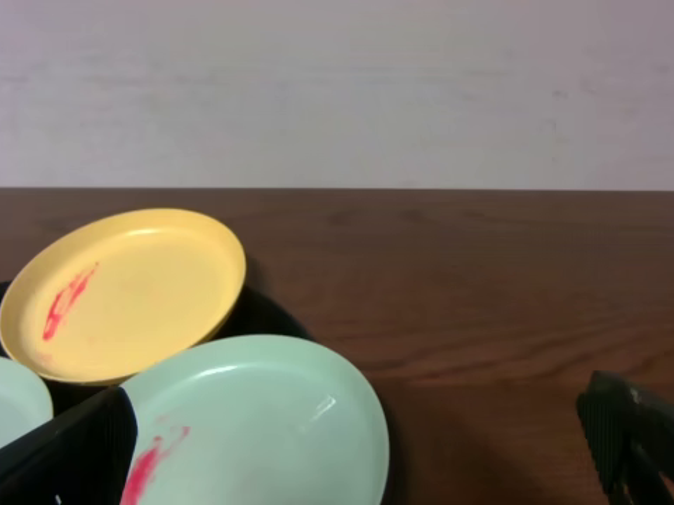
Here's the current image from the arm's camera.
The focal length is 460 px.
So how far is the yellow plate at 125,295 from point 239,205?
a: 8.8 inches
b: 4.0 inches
a

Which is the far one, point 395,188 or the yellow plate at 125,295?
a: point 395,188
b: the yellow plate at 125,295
a

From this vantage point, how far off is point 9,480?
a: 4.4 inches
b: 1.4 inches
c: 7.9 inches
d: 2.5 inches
d

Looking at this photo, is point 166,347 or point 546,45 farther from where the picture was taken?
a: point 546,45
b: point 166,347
a

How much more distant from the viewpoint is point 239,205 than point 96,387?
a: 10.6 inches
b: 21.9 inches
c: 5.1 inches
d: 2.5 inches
a

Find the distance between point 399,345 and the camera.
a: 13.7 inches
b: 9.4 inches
a

